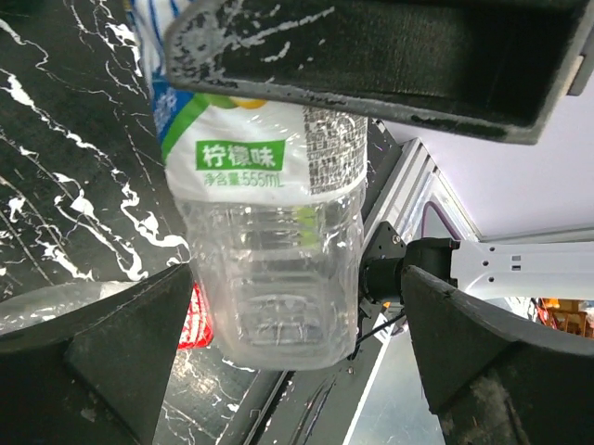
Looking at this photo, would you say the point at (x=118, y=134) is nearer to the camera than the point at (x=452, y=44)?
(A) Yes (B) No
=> (B)
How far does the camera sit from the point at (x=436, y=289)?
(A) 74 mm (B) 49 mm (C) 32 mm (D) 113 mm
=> (D)
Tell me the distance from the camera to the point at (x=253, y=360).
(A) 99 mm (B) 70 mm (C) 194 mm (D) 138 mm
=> (D)
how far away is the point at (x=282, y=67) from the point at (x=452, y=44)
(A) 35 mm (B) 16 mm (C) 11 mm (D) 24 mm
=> (A)
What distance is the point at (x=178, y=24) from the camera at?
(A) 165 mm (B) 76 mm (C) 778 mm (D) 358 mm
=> (B)
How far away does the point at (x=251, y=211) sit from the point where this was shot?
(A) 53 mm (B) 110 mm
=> (B)
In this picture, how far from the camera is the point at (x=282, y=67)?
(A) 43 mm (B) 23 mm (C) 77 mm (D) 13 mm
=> (C)
